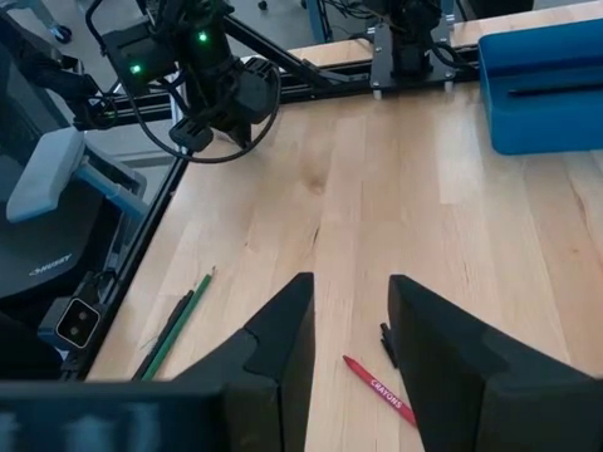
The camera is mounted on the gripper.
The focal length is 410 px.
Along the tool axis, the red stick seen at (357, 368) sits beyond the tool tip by 204 mm.
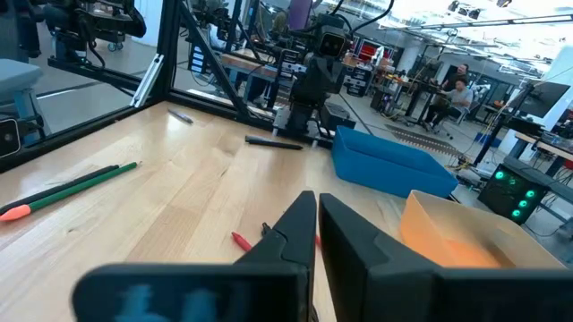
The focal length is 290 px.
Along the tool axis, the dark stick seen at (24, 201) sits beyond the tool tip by 165 mm.
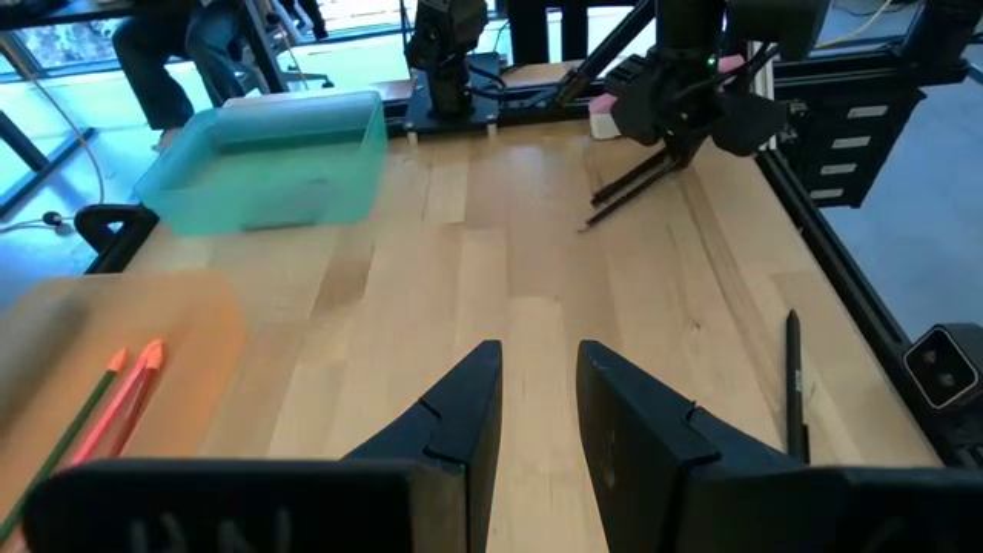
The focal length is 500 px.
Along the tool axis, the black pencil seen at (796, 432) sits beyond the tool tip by 188 mm.
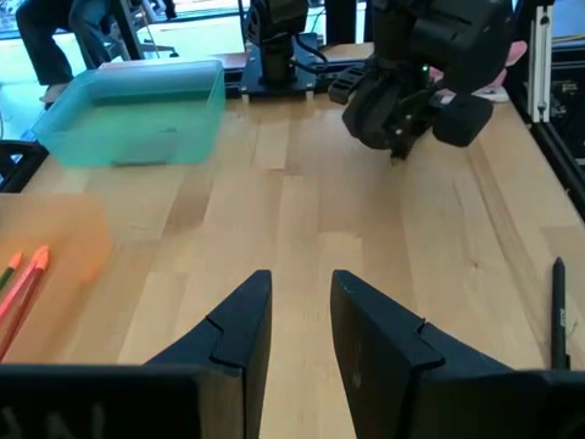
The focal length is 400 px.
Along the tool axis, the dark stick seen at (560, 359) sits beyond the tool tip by 169 mm.
